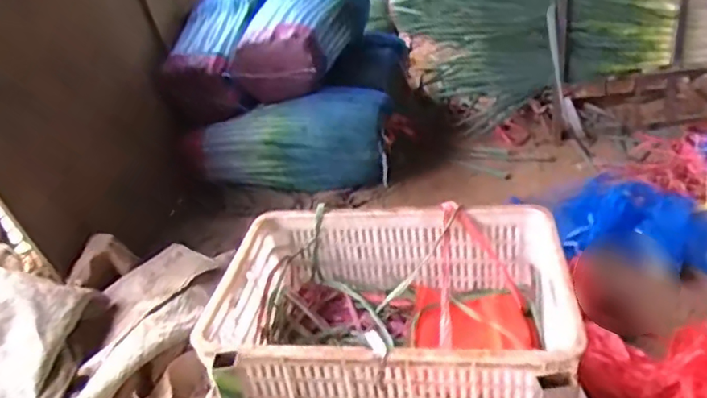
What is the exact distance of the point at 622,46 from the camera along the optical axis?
163.3 cm

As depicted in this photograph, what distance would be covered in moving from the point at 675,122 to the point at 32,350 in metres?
1.76

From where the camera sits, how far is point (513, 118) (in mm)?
1960

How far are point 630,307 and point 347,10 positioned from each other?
3.722 ft

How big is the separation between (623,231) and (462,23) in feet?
2.38

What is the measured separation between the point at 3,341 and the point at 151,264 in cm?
29.6

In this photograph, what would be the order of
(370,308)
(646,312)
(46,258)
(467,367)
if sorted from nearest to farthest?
(467,367) < (370,308) < (646,312) < (46,258)

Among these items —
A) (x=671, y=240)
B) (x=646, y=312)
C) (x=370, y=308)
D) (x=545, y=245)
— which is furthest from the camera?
(x=671, y=240)

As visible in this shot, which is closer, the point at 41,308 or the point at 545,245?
the point at 545,245

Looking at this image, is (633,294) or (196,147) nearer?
(633,294)

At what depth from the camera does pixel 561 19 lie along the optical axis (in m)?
1.56

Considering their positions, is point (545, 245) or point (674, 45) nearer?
point (545, 245)

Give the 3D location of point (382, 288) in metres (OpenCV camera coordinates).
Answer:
(0.054, 0.167, 1.068)

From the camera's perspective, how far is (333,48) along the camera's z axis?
1.69 m

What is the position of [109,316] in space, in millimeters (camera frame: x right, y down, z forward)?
(-503, 241, 1175)

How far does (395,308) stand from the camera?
101.4 centimetres

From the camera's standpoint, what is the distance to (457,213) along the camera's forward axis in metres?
0.97

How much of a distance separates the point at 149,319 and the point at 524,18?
1259 mm

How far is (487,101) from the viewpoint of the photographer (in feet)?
6.42

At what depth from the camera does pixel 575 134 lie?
1.73 meters

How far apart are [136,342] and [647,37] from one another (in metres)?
1.56

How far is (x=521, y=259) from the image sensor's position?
98.8cm

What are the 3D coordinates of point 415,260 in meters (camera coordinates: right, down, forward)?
(0.113, 0.112, 1.034)
